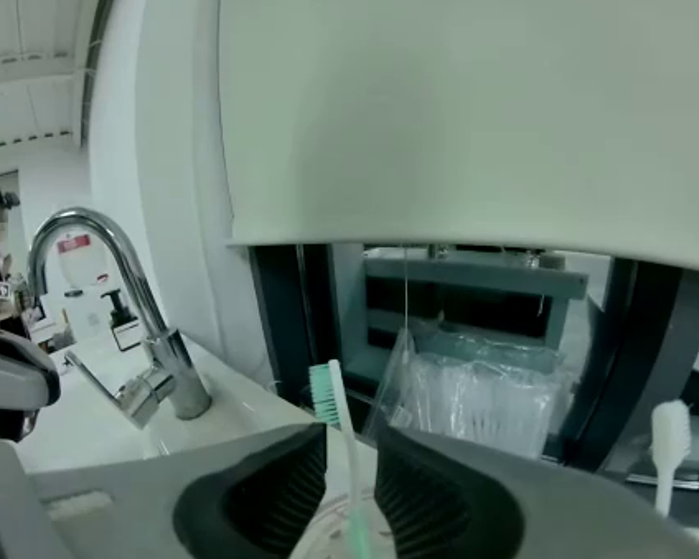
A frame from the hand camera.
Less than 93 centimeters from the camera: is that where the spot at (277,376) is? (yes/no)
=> yes
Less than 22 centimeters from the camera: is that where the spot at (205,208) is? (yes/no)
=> no
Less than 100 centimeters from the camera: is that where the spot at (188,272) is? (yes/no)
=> yes
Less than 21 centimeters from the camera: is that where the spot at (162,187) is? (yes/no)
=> no
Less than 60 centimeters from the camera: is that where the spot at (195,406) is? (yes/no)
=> yes
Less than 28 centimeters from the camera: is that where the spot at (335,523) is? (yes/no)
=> yes
